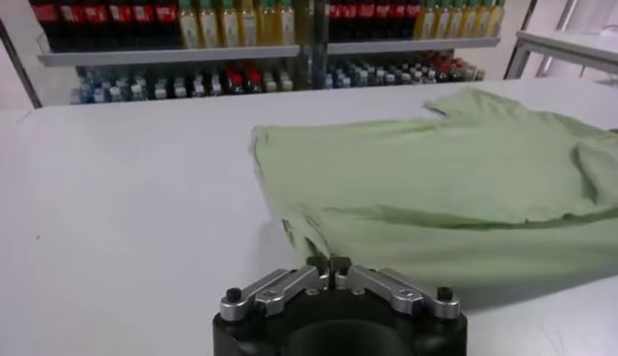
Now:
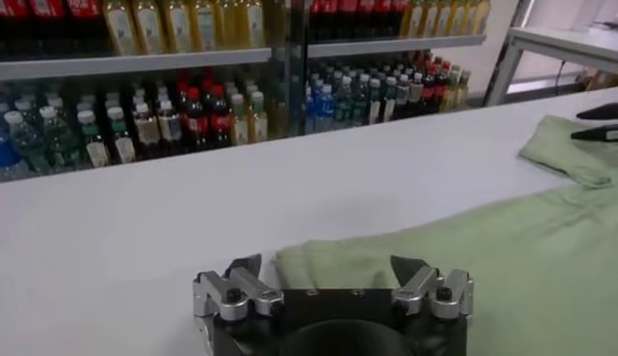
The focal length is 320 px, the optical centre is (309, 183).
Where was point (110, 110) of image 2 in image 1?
[177, 89]
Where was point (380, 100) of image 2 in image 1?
hidden
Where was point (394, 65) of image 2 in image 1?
[412, 64]
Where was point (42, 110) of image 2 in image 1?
[132, 87]
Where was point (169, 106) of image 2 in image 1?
[219, 88]
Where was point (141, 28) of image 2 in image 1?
[203, 29]
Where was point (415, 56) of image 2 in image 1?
[433, 57]
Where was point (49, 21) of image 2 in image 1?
[143, 24]
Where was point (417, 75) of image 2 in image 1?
[431, 73]
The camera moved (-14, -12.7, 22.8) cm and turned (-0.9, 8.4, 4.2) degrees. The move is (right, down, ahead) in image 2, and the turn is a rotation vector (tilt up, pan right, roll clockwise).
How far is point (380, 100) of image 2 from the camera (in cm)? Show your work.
Match in image 1: hidden, so can't triangulate
Depth ≈ 132.3 cm
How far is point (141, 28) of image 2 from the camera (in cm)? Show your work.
Match in image 1: (203, 29)
Lens distortion: small
With the camera's turn undone = (203, 29) rotated by (0.9, -8.4, -4.2) degrees = (134, 23)
Shift in x = 134 - 141 = -7 px, too small to triangulate
Depth ≈ 83.1 cm
